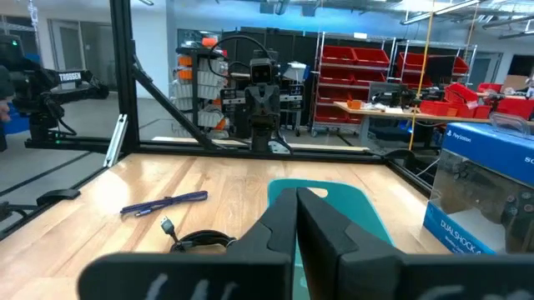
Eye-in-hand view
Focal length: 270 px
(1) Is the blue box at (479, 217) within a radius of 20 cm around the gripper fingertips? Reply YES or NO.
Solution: NO.
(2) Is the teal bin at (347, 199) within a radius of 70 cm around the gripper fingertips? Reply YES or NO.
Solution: YES.
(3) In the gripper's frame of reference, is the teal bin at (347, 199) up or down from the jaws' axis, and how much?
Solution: 15.9 cm down.
